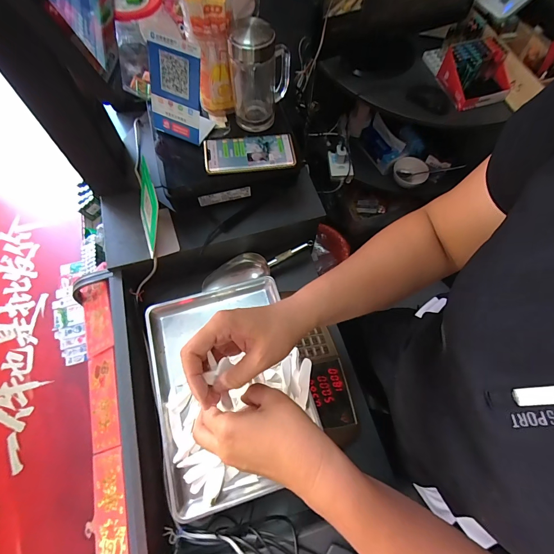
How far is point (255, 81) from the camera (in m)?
0.545
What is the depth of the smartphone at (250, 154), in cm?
59.9
